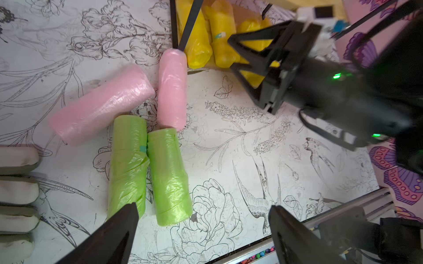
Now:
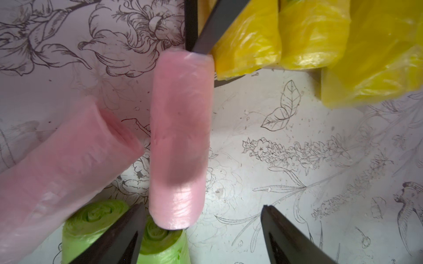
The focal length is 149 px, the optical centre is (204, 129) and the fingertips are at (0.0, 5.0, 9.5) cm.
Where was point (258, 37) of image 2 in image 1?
[201, 44]
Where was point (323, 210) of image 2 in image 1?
[260, 148]
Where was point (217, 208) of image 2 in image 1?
[194, 138]
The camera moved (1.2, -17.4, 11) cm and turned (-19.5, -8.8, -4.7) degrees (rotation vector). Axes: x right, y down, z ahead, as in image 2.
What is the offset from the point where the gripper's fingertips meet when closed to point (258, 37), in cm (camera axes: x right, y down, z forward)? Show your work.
Match in image 1: (201, 44)
Lens distortion: small, but non-square pixels can throw off triangulation
Depth ~ 10.1 cm
Right of the camera ~ 3.7 cm
Down from the camera ~ -5.9 cm
From the fingertips = (right, down, depth) - fingertips = (3.7, -5.9, 10.1) - (0.0, 5.0, 9.5) = (3.7, -10.9, 0.6) cm
Between the fingers? no
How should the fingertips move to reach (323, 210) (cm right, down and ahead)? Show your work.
Match in image 1: (260, 148)
Lens distortion: small
Corrected for the turn = (260, 148) rotated by (19.5, 8.8, 4.7) degrees = (289, 102)
Shift in y = 102 - 210 = -108 px
Pixels from centre = 102 - 129 = -27 px
Depth = (focal length * move down - pixels from centre * move ahead) / shift = (149 * (-17.4) - (-27) * 11) / (-108) = (-2592.6 - (-297)) / (-108) = -2295.6 / (-108) = 21.3 cm
Right of the camera ~ 17.2 cm
Down from the camera ~ 10.9 cm
From the fingertips = (right, down, depth) - fingertips = (17.2, 10.9, 21.3) - (0.0, 5.0, 9.5) = (17.2, 5.9, 11.8) cm
Between the fingers? no
